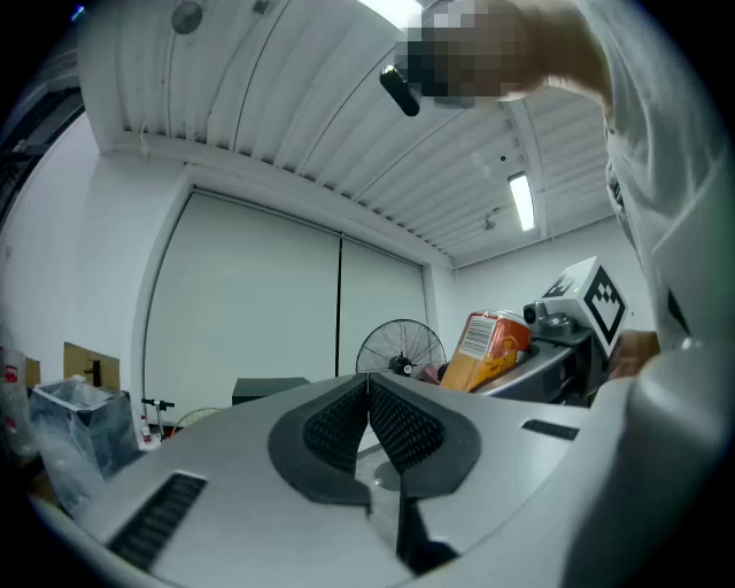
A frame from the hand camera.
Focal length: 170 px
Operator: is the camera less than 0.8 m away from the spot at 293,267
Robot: no
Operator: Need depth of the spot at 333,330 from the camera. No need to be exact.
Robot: Roughly 1.8 m from the viewpoint.
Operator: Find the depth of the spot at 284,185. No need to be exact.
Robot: 1.4 m.
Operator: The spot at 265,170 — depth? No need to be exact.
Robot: It's about 1.3 m away.
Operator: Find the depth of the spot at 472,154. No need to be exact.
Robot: 1.3 m, roughly.
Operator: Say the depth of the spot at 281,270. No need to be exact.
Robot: Depth: 1.6 m.
